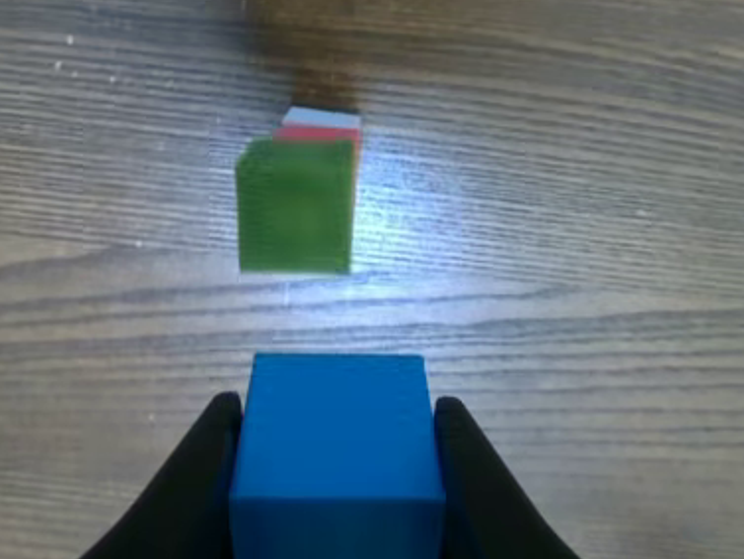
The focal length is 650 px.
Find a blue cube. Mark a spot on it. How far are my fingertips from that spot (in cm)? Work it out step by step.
Where the fingertips would meet: at (334, 433), depth ≈ 9.9 cm
Blue cube: at (338, 494), depth ≈ 7.6 cm
Ahead = object depth - fingertip depth = 7.6 - 9.9 = -2.3 cm
Right of the fingertips ≈ 0.0 cm
Down from the fingertips ≈ 0.0 cm
Straight-line distance = √(ahead² + right² + down²) = √((-2.3)² + 0.0² + 0.0²) = 2.3 cm
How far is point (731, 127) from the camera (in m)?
0.233
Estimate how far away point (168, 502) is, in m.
0.071
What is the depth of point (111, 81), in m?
0.239
